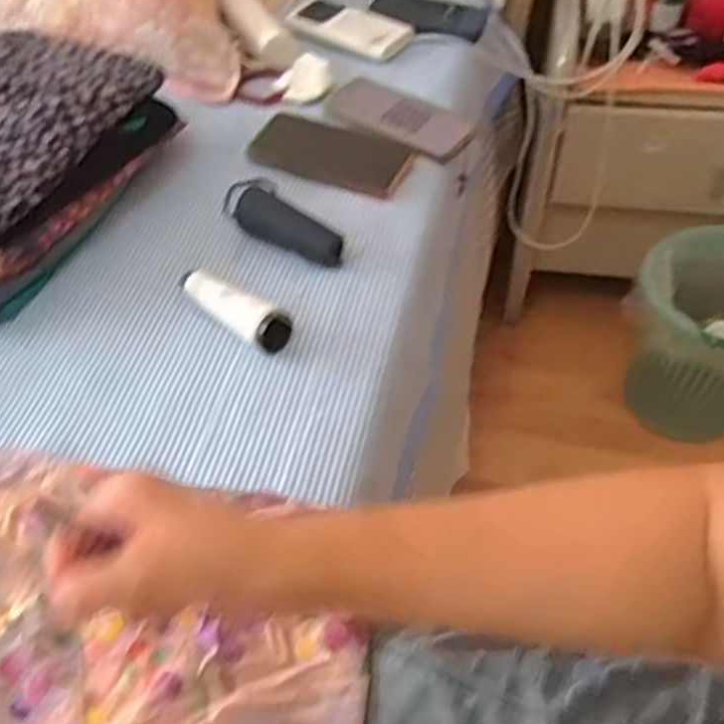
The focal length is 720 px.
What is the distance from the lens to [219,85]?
2.776 feet

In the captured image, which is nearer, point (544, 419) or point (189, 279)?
point (189, 279)

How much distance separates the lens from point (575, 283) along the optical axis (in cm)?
127.3

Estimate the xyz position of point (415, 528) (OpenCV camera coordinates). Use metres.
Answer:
(0.025, 0.083, 0.344)

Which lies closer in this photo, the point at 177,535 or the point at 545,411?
the point at 177,535

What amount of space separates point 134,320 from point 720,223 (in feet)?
2.925

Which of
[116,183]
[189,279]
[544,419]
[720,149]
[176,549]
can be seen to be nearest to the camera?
[176,549]

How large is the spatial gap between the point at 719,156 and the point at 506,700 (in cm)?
91.0

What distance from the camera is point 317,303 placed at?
2.052 ft

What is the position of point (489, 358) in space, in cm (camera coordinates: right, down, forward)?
(21.7, 0.5, 128.3)

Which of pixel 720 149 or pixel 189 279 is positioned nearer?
pixel 189 279

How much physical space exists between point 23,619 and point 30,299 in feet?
0.982

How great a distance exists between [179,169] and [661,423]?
82.1 centimetres

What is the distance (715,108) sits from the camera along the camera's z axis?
1.033 m

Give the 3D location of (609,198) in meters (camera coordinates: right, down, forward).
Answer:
(0.361, -0.232, 1.139)

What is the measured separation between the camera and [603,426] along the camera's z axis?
1.159 metres

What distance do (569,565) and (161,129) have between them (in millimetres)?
590

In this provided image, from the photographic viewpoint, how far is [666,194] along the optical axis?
1.119m

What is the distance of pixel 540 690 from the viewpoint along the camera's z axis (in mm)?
401

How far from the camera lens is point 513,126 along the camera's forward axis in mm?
1108

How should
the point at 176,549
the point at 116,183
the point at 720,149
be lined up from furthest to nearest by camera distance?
the point at 720,149 → the point at 116,183 → the point at 176,549

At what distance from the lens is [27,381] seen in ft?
1.854

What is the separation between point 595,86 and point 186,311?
2.288 feet
